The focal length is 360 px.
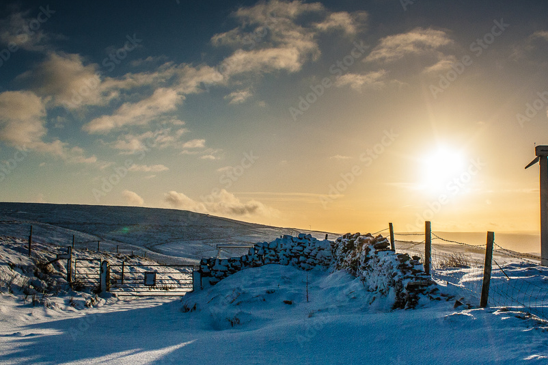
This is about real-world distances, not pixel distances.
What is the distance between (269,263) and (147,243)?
29.9 m

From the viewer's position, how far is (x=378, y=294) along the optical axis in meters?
9.18

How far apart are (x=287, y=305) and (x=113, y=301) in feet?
26.7

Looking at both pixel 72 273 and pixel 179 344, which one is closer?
pixel 179 344

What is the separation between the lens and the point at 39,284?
13.9 metres

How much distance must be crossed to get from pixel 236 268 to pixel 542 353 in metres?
12.0

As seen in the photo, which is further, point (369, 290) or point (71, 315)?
point (71, 315)

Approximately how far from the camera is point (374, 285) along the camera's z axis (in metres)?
9.66

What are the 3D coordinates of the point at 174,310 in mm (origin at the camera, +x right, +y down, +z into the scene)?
(-3623, 4702, 13159)

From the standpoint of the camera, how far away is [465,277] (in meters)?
11.2

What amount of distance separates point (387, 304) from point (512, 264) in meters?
9.61

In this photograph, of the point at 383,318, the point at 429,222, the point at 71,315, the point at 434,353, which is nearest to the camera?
the point at 434,353

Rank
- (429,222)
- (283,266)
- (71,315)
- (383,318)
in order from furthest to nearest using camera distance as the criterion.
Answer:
(283,266), (71,315), (429,222), (383,318)

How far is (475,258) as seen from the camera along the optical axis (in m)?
26.3

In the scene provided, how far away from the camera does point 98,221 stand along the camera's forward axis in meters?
55.0

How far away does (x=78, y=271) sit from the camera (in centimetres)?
1796

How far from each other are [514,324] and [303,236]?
35.0ft

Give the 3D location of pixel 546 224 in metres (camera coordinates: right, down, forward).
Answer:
(14.75, 2.31, 19.16)

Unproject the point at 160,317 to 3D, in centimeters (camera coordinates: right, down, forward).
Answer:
(-374, 447, 1188)

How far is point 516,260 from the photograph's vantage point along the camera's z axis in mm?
19973

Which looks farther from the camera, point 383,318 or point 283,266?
point 283,266

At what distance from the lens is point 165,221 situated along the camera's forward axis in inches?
2421

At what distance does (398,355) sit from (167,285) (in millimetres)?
17703
